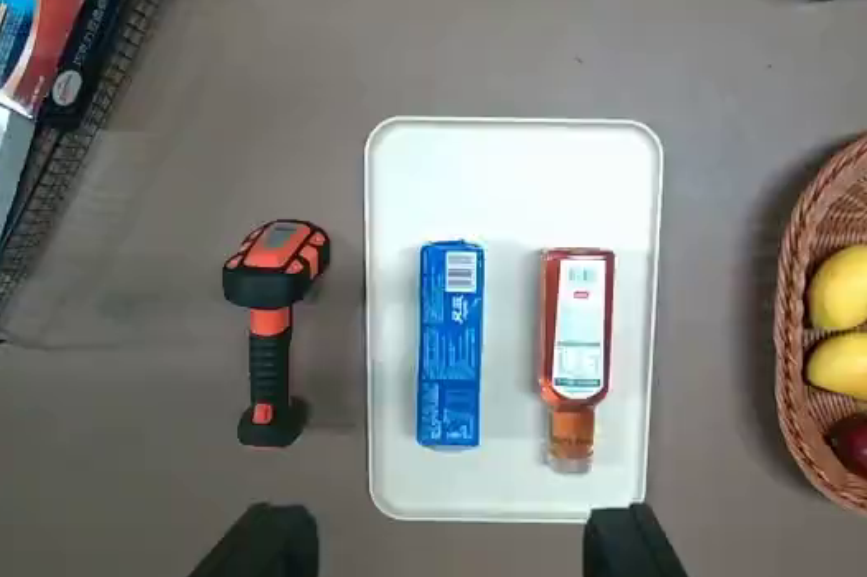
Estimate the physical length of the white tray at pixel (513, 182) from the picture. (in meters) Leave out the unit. 0.382
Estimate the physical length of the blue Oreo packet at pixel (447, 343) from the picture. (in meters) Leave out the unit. 0.178
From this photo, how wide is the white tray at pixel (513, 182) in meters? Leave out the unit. 0.271
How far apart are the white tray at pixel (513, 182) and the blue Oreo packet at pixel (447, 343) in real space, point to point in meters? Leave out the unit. 0.159
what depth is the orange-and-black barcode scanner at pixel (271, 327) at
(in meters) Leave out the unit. 0.517
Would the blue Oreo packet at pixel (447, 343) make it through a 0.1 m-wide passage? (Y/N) Y
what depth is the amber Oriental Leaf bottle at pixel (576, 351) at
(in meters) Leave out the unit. 0.538
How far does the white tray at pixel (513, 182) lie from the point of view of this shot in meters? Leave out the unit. 0.577
